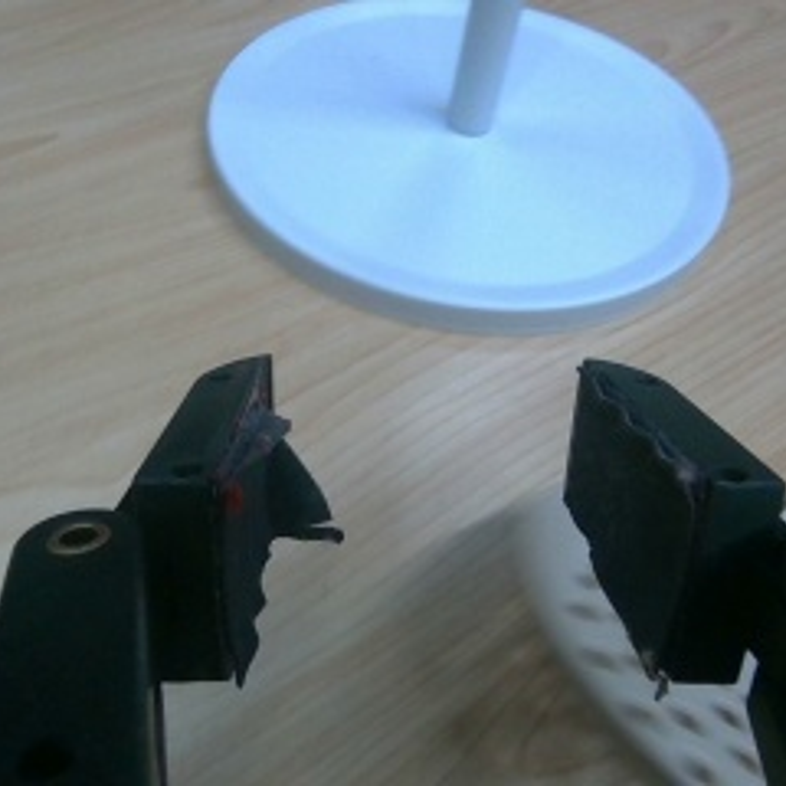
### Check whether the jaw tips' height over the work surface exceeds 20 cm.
No

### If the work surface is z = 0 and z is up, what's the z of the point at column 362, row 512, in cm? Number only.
0.0

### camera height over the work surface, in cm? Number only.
18.3

